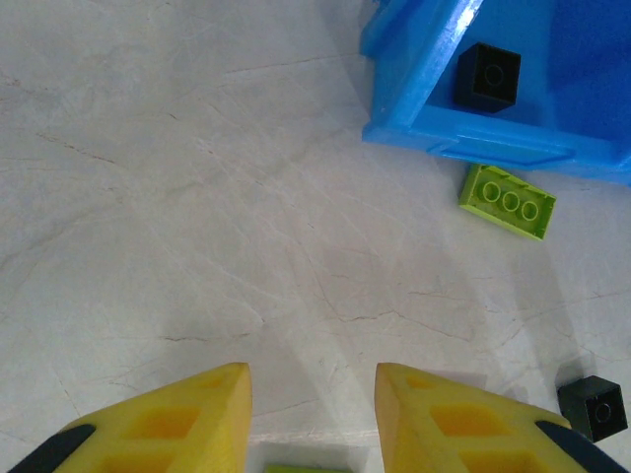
In a 1x2 grid whose cells are indexed by increasing x, which cell contains the black cube @ x=592, y=407, column 1 or column 0? column 1
If a scanner read this picture from top to bottom, which of the black cube @ x=592, y=407 or the green brick @ x=505, y=201 would get scanned last? the black cube
If air were blown at the black cube @ x=592, y=407 from the outside inward toward the photo's middle, which way would the black cube @ x=592, y=407 be pushed, right or left? left
